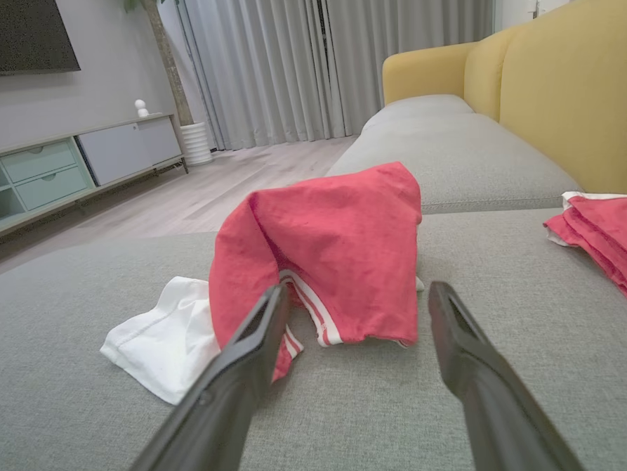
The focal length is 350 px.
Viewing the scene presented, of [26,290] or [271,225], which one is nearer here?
[271,225]

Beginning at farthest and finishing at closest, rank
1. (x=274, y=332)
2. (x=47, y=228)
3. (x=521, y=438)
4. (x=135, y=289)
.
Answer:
(x=47, y=228) > (x=135, y=289) > (x=274, y=332) > (x=521, y=438)

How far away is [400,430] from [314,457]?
0.162 ft

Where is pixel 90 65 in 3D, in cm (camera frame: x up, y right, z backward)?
(124.3, -162.7, -278.6)

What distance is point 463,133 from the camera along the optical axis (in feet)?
3.195

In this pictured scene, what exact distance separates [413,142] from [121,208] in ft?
6.966

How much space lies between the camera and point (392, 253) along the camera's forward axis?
23.8cm

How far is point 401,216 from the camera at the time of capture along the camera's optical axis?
0.265 meters

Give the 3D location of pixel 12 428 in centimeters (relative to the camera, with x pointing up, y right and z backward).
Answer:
(-13.5, -21.1, -24.5)

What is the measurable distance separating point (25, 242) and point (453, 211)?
7.803ft

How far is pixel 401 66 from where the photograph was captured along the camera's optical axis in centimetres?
257.6

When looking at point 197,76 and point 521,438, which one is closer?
point 521,438

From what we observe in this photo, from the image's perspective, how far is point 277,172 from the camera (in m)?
2.651

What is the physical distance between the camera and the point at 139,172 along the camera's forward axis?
2.685m

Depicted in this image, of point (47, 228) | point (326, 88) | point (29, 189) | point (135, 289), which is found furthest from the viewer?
point (326, 88)

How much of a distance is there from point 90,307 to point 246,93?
12.654 feet

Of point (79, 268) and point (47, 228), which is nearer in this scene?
point (79, 268)

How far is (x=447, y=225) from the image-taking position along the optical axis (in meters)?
0.405

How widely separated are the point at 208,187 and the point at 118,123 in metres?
0.708

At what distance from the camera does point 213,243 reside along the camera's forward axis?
483 millimetres

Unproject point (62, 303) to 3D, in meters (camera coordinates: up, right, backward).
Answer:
(-0.074, -0.272, -0.396)

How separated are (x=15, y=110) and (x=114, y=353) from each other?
270.6 cm

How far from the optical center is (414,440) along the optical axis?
0.172 metres
